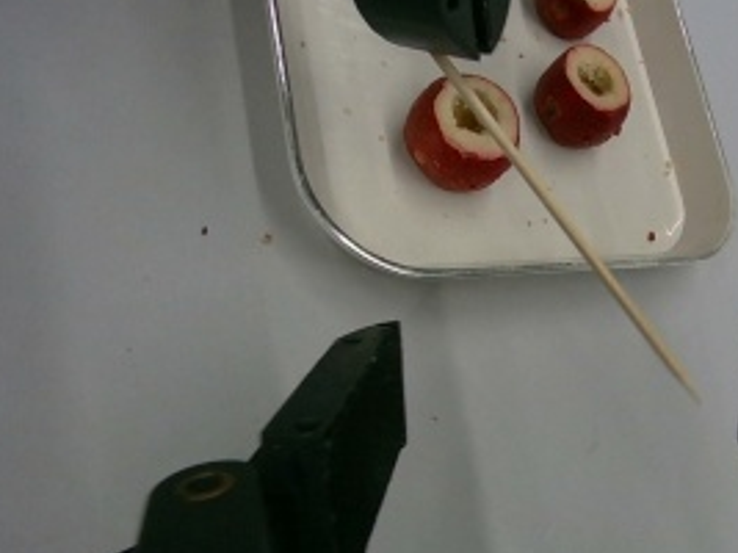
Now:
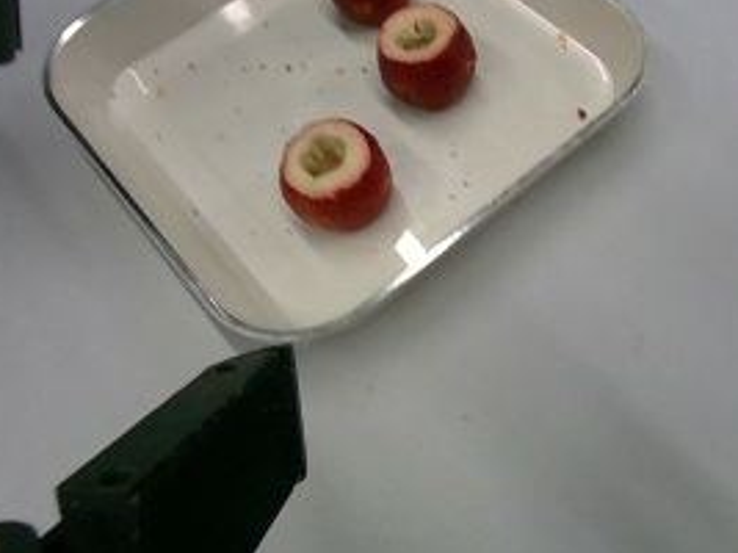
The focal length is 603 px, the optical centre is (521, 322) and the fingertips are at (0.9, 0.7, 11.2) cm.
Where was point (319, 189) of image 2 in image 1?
[457, 138]
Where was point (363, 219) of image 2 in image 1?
[458, 186]
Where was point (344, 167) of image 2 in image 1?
[485, 137]
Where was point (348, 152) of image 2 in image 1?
[496, 129]
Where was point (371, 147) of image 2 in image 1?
[515, 142]
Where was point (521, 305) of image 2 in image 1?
[525, 356]
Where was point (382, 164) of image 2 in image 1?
[508, 159]
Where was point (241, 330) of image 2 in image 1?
[309, 204]
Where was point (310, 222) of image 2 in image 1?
[413, 151]
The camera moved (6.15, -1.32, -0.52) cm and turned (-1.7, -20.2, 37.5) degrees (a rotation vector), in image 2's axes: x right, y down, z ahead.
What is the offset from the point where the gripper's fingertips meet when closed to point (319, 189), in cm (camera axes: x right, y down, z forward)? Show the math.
Same point in image 1: (457, 138)
Lens distortion: small
Without the rotation = (457, 138) rotated by (1.7, 20.2, -37.5) degrees = (551, 131)
Disparity in x = 551 - 319 = 232 px
Pixels from centre = 551 - 521 = 30 px
Depth = (focal length × move right - pixels from centre × move ahead) / disparity = (603 × 6.15 - 30 × (-0.52)) / 232 = (3708.45 - (-15.6)) / 232 = 3724.05 / 232 = 16.1 cm
Right of the camera = (x - centre x) × depth / focal length = (319 - 521) × 16.1 / 603 = -5.4 cm
Down from the camera = (y - centre y) × depth / focal length = (189 - 322) × 16.1 / 603 = -3.6 cm
From the fingertips = (right, down, depth) - fingertips = (-5.4, -3.6, 16.1) - (0.9, 0.7, 11.2) = (-6.3, -4.3, 4.9) cm
Between the fingers? no
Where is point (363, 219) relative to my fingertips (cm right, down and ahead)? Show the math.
Same point in image 1: (458, 186)
Lens distortion: small
Without the rotation = (458, 186) rotated by (1.7, 20.2, -37.5) degrees = (581, 167)
Disparity in x = 581 - 363 = 218 px
Pixels from centre = 581 - 521 = 60 px
Depth = (focal length × move right - pixels from centre × move ahead) / disparity = (603 × 6.15 - 60 × (-0.52)) / 218 = (3708.45 - (-31.2)) / 218 = 3739.65 / 218 = 17.2 cm
Right of the camera = (x - centre x) × depth / focal length = (363 - 521) × 17.2 / 603 = -4.5 cm
Down from the camera = (y - centre y) × depth / focal length = (219 - 322) × 17.2 / 603 = -2.9 cm
From the fingertips = (right, down, depth) - fingertips = (-4.5, -2.9, 17.2) - (0.9, 0.7, 11.2) = (-5.4, -3.6, 6.0) cm
Between the fingers? no
